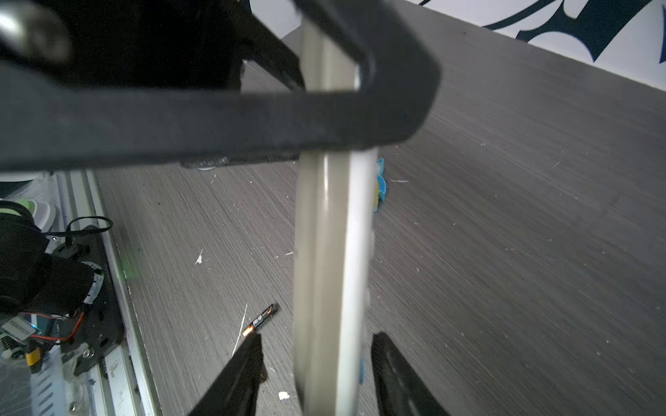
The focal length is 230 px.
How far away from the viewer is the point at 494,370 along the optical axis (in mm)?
215

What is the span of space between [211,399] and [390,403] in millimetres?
53

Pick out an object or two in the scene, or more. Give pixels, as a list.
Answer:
- remote [331,234]

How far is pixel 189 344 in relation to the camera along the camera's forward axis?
0.906 ft

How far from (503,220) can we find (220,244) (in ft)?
1.18

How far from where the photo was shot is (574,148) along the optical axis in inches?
11.59

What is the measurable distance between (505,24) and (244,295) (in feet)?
2.02

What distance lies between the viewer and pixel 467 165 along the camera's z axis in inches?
12.20

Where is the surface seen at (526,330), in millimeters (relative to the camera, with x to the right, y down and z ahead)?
(201, 107, 223)

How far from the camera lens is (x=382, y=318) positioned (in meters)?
0.25

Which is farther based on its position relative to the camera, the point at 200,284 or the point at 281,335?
the point at 200,284

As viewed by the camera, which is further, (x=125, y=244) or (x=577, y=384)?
(x=125, y=244)

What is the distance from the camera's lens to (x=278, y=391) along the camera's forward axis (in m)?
0.24

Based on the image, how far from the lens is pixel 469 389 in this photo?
21.2cm

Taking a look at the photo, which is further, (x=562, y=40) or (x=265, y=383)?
(x=562, y=40)

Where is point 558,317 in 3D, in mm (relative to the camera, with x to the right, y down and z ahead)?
(232, 96, 223)

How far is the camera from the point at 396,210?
11.81 inches

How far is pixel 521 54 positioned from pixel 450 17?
15.8 cm
